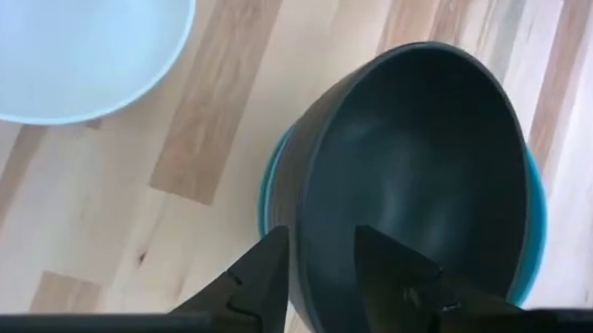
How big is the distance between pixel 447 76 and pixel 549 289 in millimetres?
293

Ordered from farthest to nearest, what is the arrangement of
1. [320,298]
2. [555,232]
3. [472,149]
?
[555,232], [472,149], [320,298]

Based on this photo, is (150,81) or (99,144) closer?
(150,81)

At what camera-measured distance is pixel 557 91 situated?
1.175 feet

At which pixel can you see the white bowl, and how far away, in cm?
(57,37), 23.1 cm

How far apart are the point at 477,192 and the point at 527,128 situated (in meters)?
0.199

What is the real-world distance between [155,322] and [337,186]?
165 millimetres

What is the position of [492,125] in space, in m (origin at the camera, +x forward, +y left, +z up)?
(0.183, -0.099, 0.021)

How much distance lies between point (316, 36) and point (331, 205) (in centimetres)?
15.6

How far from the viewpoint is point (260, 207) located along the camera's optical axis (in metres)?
0.255

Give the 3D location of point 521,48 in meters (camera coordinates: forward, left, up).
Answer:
(0.348, -0.214, 0.112)

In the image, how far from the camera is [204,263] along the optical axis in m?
0.256

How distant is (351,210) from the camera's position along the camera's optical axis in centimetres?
19.9

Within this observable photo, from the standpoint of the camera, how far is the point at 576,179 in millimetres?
361

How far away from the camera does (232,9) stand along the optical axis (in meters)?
0.270

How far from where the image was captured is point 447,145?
7.72 inches

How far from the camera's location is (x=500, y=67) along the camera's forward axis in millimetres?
339

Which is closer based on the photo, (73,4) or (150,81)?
(150,81)
